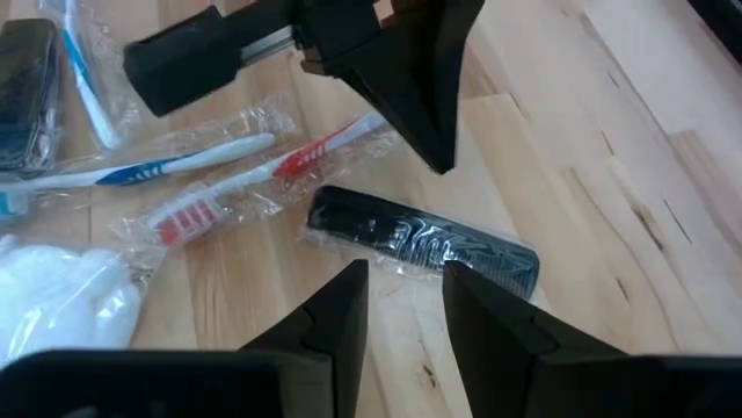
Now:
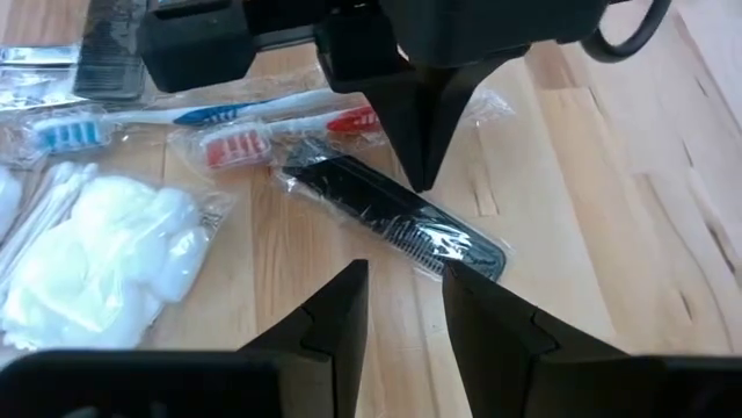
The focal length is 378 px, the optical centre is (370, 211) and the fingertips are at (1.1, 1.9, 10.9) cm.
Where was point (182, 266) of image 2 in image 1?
[114, 328]
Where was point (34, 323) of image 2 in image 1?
out of view
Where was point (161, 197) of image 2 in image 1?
[86, 261]
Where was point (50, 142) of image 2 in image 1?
out of view
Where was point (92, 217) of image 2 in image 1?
[8, 292]
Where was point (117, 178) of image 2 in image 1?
[36, 247]
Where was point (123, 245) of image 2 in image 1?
[43, 318]
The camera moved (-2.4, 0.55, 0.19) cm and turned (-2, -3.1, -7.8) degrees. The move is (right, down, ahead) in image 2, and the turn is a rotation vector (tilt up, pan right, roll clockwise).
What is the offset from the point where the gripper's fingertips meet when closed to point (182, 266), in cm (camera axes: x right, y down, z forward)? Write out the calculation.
Match in image 1: (114, 328)
Lens distortion: small
Corrected for the turn = (114, 328) rotated by (2, 3.1, 7.8) degrees = (133, 277)
Disparity in x = 133 - 182 = -49 px
Pixels from centre = 133 - 370 = -237 px
Depth = (focal length × move right - pixels from centre × move ahead) / disparity = (378 × (-2.4) - (-237) × 0.19) / (-49) = (-907.2 - (-45.03)) / (-49) = -862.17 / (-49) = 17.6 cm
Right of the camera = (x - centre x) × depth / focal length = (182 - 370) × 17.6 / 378 = -8.8 cm
Down from the camera = (y - centre y) × depth / focal length = (266 - 211) × 17.6 / 378 = 2.6 cm
From the fingertips = (right, down, depth) - fingertips = (-8.8, 2.6, 17.6) - (1.1, 1.9, 10.9) = (-9.9, 0.7, 6.7) cm
Is that point where the fingertips would close? no
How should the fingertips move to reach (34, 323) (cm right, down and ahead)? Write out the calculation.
Match in image 1: out of view, so can't triangulate
Estimated depth ≈ 15.4 cm
Right of the camera ≈ -13.9 cm
Down from the camera ≈ 4.6 cm
From the fingertips = (right, down, depth) - fingertips = (-13.9, 4.6, 15.4) - (1.1, 1.9, 10.9) = (-15.0, 2.7, 4.5) cm
Is that point where the fingertips would close? no
